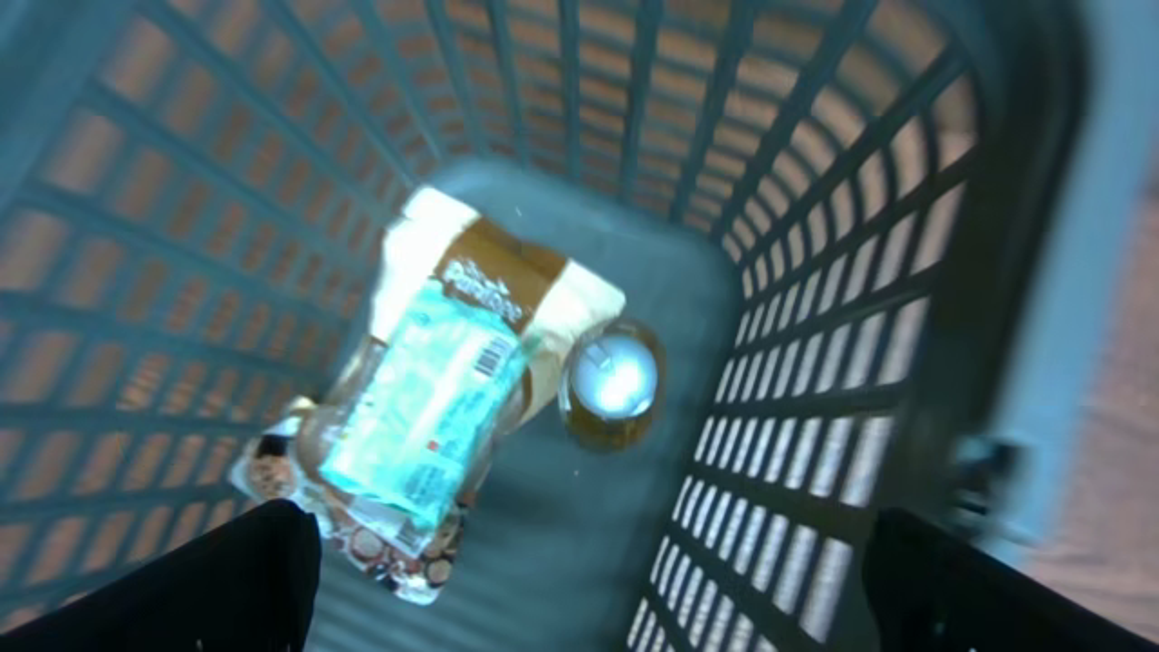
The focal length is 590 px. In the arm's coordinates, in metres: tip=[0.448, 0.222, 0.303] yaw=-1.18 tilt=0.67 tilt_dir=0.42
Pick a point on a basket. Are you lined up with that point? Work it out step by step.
Basket: pixel (790, 160)
Spot straight below the gripper: (586, 476)
Gap right in the picture ~ 0.092 m
Gap up in the picture ~ 0.145 m
Picture right, in the arm's axes = (cos(yaw), sin(yaw)) = (cos(-1.18), sin(-1.18)) = (0.381, -0.925)
Picture up, in the arm's axes = (-sin(yaw), cos(yaw)) = (0.925, 0.381)
Move = gap right * picture right + gap up * picture up = 0.092 * (0.381, -0.925) + 0.145 * (0.925, 0.381) = (0.169, -0.030) m
Goal = tip + move = (0.448, 0.222) + (0.169, -0.030) = (0.617, 0.192) m
Length of the move = sqrt(0.169**2 + (-0.030)**2) = 0.172 m
Lined up (within 0.02 m)? 0.172 >= 0.02, so no
